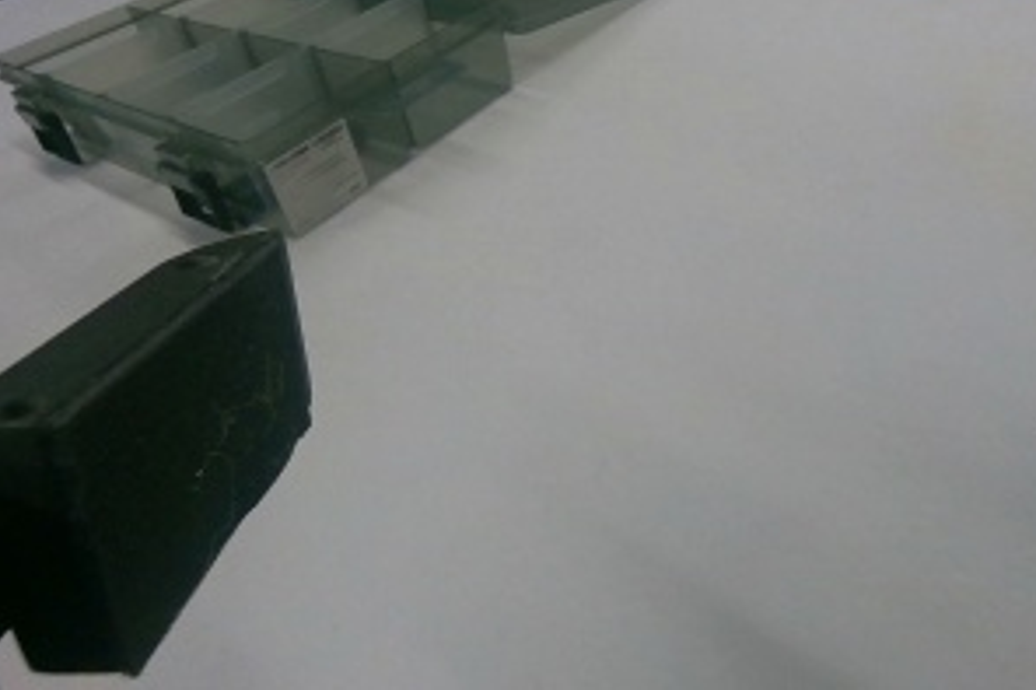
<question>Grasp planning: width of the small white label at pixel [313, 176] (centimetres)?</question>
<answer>roughly 3.2 cm</answer>
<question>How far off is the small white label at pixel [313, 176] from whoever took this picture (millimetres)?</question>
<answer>roughly 267 mm</answer>
